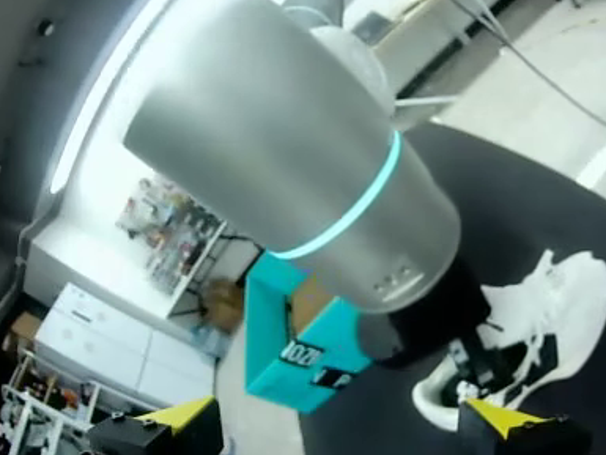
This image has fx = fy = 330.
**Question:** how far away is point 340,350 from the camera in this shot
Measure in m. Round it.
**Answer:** about 0.54 meters

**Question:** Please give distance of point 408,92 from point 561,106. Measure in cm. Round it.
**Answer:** about 181 centimeters

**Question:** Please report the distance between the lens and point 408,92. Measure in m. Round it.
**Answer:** about 3.06 meters

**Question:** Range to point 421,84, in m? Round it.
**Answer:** about 3.02 meters

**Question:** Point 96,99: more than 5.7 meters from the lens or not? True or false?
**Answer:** false

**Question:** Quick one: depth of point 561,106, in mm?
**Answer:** about 1422 millimeters

